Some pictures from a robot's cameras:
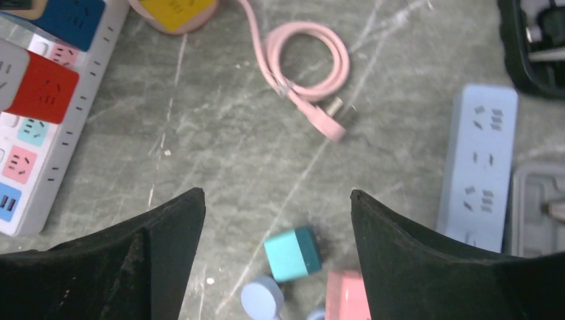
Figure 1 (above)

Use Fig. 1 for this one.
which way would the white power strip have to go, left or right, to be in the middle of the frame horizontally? right
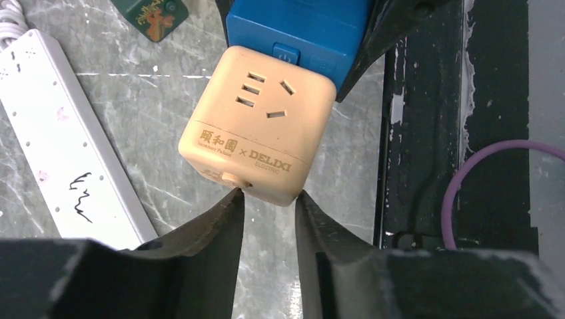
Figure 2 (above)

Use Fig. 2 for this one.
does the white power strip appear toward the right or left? left
